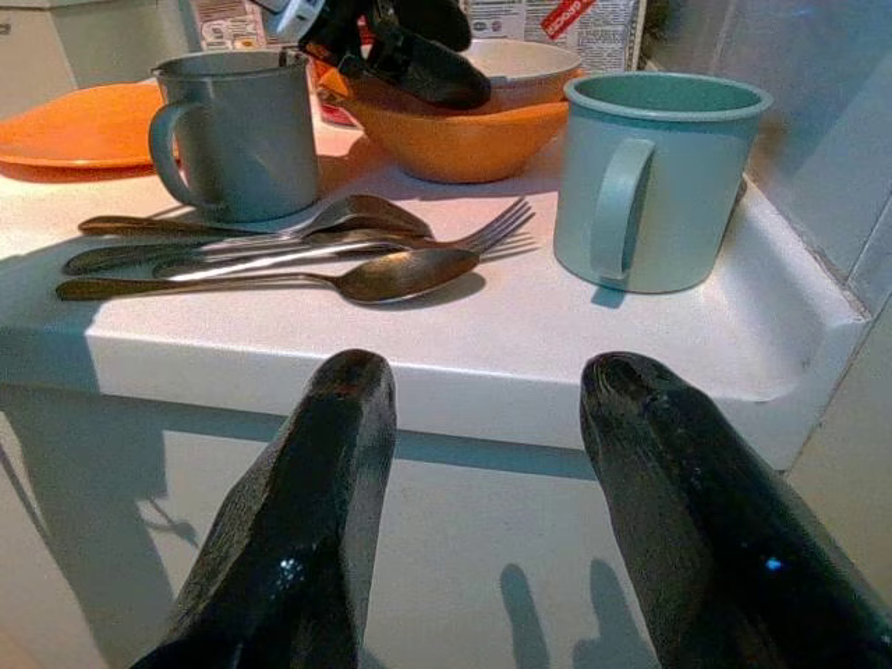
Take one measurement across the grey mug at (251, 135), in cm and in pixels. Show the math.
Physical span ≈ 8.6 cm
Edge pixels: (148, 144), (312, 131)
Span in the image = √((312 − 148)² + (144 − 131)²) = 165 px
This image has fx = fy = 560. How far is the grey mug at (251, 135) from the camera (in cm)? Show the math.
Depth = focal length × physical span ÷ span in the image = 560 × 8.6 ÷ 165 = 29.2 cm
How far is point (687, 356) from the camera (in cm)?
21.7
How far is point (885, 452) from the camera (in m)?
0.20
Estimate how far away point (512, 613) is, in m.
0.32
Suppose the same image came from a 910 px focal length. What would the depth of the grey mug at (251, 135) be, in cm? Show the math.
Depth = focal length × physical span ÷ span in the image = 910 × 8.6 ÷ 165 = 47.4 cm
